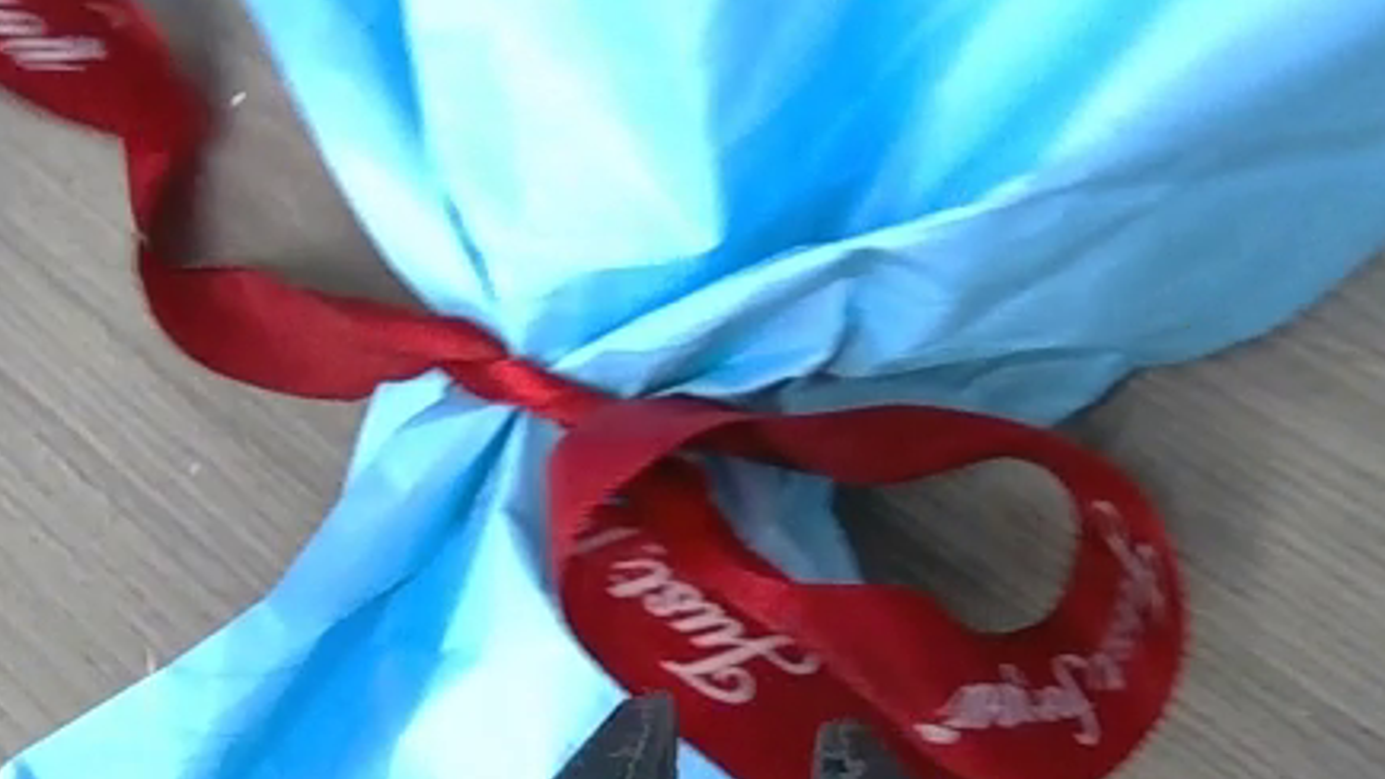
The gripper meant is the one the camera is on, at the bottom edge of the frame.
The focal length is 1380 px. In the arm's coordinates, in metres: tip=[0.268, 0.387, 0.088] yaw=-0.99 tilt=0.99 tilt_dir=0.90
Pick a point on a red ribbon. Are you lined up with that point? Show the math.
Red ribbon: at (1022, 710)
Spot straight below the gripper: (815, 732)
Gap right in the image ≈ 0.022 m
Gap up in the image ≈ 0.003 m
Image right, in the arm's axes = (cos(yaw), sin(yaw)) = (cos(-0.99), sin(-0.99)) = (0.549, -0.836)
Image up, in the arm's axes = (-sin(yaw), cos(yaw)) = (0.836, 0.549)
Move = gap right * image right + gap up * image up = 0.022 * (0.549, -0.836) + 0.003 * (0.836, 0.549) = (0.015, -0.017) m
Goal = tip + move = (0.268, 0.387) + (0.015, -0.017) = (0.283, 0.370) m
Length of the move = sqrt(0.015^2 + (-0.017)^2) = 0.023 m
Lined up (within 0.02 m)? 0.023 >= 0.02, so no
